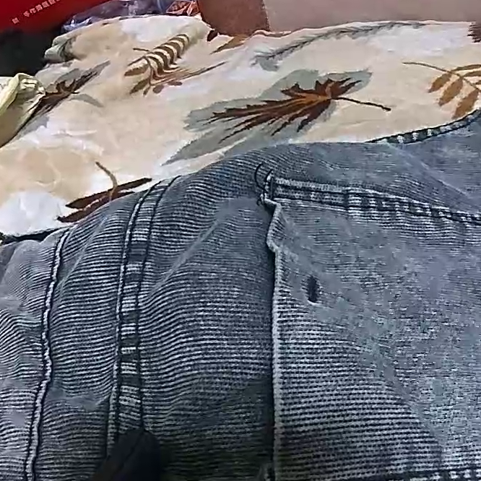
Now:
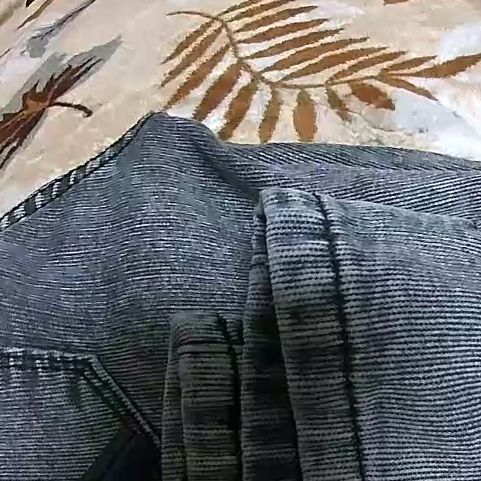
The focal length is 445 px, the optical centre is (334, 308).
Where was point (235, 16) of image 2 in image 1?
[467, 73]
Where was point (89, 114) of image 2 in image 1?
[387, 109]
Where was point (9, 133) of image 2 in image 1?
[290, 110]
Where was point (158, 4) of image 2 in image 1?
[387, 54]
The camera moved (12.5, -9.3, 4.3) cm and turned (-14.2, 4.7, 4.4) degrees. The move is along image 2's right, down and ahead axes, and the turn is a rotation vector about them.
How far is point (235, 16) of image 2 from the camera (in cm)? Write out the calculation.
In image 1: (467, 73)
Lens distortion: too large to triangulate
Depth by eye ≈ 22.1 cm
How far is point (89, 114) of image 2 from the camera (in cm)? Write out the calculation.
In image 1: (387, 109)
Lens distortion: too large to triangulate
Depth by eye ≈ 18.7 cm
